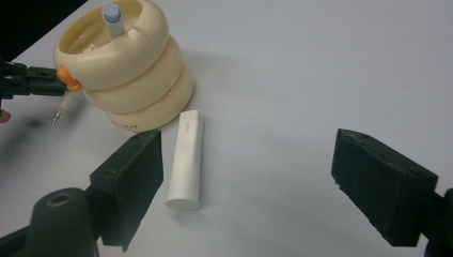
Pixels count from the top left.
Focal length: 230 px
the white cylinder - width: 0.9 in
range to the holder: 7.0 in
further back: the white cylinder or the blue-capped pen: the white cylinder
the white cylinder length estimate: 3.5 in
